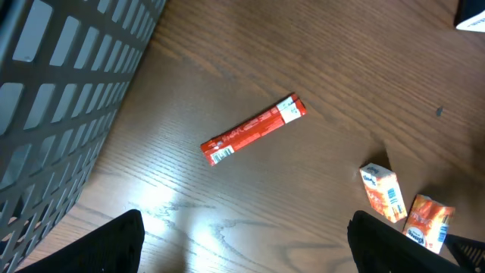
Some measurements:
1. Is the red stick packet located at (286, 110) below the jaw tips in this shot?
No.
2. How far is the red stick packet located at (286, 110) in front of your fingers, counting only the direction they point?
26.3 centimeters ahead.
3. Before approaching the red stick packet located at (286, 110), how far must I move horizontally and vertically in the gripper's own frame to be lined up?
Move 6.1 centimeters right and 4.9 centimeters down.
